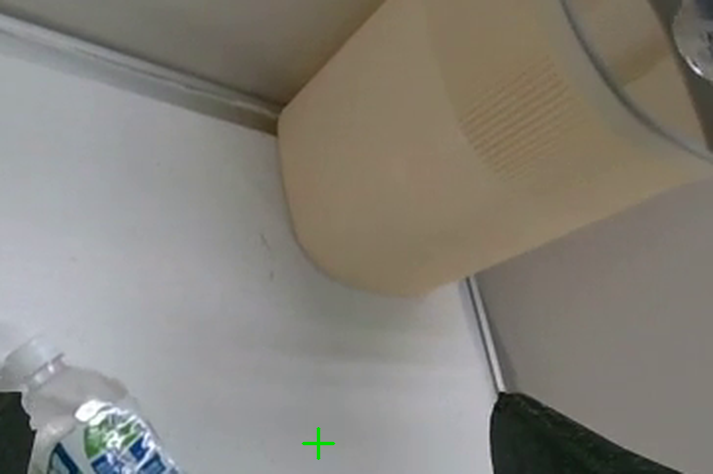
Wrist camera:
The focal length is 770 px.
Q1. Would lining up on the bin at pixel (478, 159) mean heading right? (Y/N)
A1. Y.

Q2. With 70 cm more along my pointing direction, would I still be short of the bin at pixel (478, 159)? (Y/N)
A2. N.

